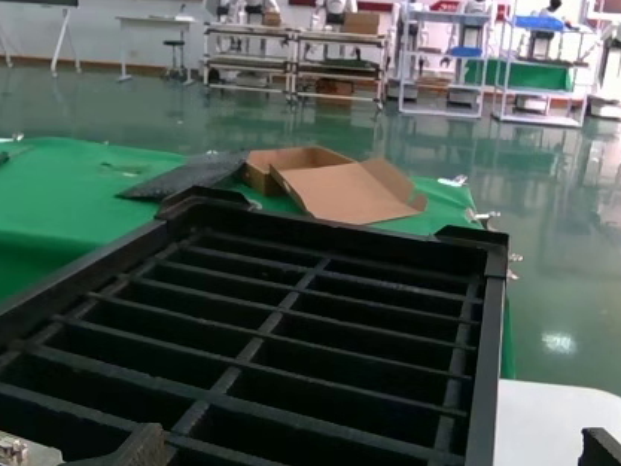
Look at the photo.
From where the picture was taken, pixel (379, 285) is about 19.9 inches away.
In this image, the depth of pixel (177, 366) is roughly 15.8 inches.
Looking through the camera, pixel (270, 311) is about 18.0 inches away.
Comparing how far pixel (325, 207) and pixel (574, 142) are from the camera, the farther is pixel (574, 142).
